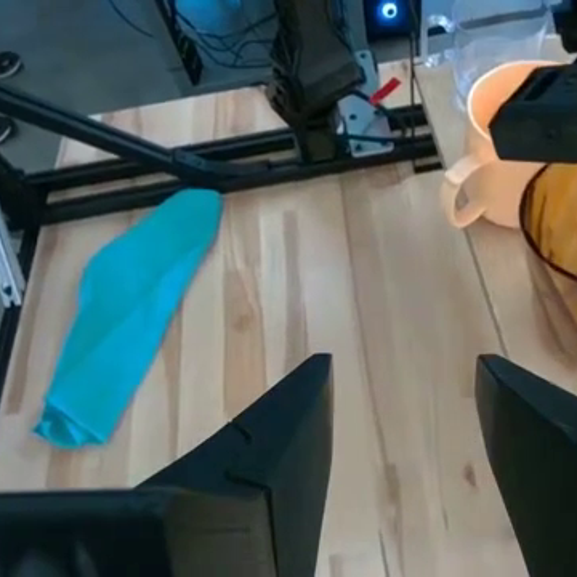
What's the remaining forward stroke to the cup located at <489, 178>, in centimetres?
25.3 centimetres.
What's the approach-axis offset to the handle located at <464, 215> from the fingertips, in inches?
10.5 inches.
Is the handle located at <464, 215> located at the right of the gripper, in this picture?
Yes.
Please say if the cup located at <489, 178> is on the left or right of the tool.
Right.
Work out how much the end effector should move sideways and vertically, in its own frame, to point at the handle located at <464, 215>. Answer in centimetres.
5.6 centimetres to the right, 2.7 centimetres down.
